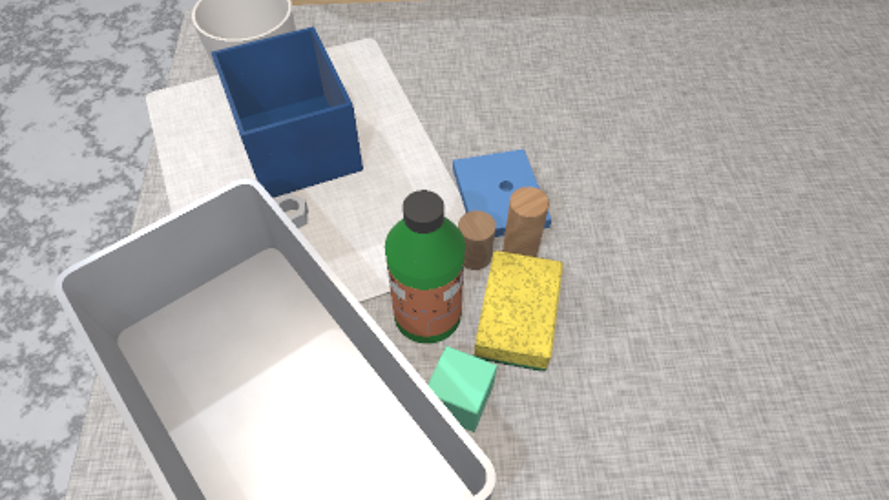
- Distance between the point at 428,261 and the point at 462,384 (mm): 104
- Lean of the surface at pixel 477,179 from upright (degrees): 90
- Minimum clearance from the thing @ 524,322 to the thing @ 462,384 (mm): 18
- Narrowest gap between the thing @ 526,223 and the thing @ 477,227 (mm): 11
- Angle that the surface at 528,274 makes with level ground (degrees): 0
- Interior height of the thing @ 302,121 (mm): 87
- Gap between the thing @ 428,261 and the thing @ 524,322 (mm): 18
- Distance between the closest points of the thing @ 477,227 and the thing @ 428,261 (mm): 30
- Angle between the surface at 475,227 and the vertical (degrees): 90
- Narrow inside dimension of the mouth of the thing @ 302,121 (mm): 100
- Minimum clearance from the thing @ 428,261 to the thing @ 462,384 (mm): 26
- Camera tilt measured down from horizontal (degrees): 55
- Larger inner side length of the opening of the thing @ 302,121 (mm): 120
